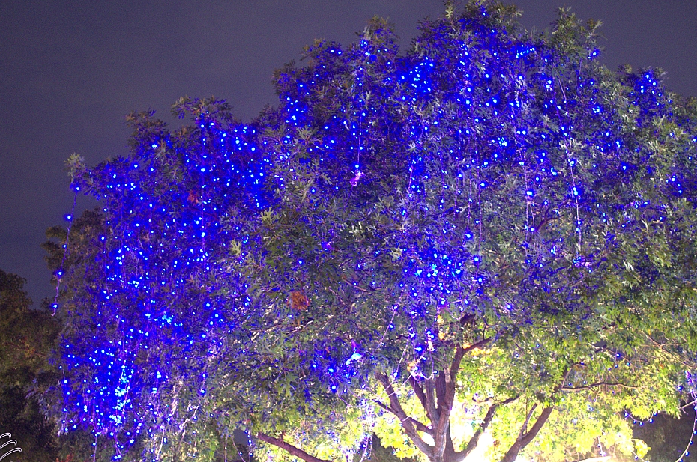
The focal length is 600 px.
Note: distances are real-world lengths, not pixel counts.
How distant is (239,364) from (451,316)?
2791mm

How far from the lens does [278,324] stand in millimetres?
7589

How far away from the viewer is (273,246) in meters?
7.10

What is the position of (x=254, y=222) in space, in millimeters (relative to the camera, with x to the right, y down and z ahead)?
(-1198, -105, 7658)

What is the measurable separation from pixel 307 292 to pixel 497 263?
2452 mm

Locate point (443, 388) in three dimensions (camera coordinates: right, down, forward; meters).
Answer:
(1.61, 2.68, 10.17)

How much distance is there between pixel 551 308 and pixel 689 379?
264 centimetres

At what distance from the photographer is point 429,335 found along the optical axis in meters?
7.85

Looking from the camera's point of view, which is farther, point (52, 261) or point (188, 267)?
point (52, 261)

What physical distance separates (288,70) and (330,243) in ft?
11.2

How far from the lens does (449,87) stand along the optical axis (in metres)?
8.40

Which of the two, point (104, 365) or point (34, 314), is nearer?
point (104, 365)

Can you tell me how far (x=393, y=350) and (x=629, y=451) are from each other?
35.6ft

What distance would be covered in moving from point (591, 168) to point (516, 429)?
6550mm

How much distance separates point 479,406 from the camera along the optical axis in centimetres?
1195

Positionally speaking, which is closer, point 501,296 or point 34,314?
point 501,296

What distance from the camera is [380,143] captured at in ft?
27.7

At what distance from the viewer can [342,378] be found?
7582mm

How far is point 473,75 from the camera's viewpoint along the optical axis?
827 centimetres

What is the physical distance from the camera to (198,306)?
8.22 m

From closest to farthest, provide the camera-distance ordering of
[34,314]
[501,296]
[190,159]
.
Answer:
[501,296] < [190,159] < [34,314]

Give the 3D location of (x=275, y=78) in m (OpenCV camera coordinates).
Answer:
(-1.16, -2.44, 9.59)

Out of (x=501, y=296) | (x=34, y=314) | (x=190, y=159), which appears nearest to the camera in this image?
(x=501, y=296)
